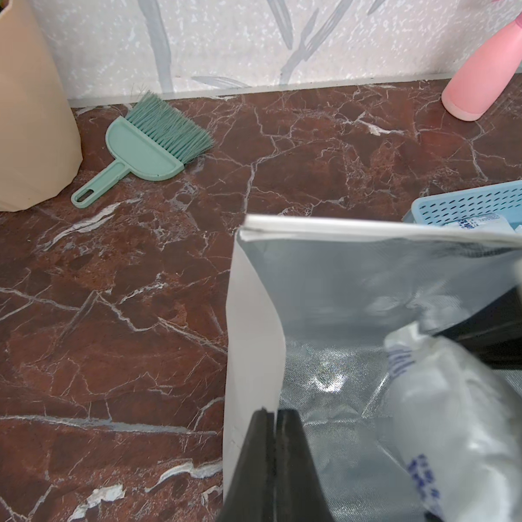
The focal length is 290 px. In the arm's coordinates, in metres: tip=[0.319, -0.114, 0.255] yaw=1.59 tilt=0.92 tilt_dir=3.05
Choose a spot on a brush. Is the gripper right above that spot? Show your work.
Brush: pixel (154, 140)
Going straight down, the gripper lands at: (242, 412)
Error right in the picture ≈ -0.142 m
Error up in the picture ≈ 0.330 m
Picture right, in the arm's axes = (cos(yaw), sin(yaw)) = (cos(1.59), sin(1.59)) = (-0.019, 1.000)
Picture up, in the arm's axes = (-sin(yaw), cos(yaw)) = (-1.000, -0.019)
Move = error right * picture right + error up * picture up = -0.142 * (-0.019, 1.000) + 0.330 * (-1.000, -0.019) = (-0.327, -0.148) m
Goal = tip + move = (0.319, -0.114) + (-0.327, -0.148) = (-0.008, -0.262) m
Length of the move = sqrt((-0.327)^2 + (-0.148)^2) = 0.359 m
Lined up (within 0.02 m)? 0.359 >= 0.02, so no
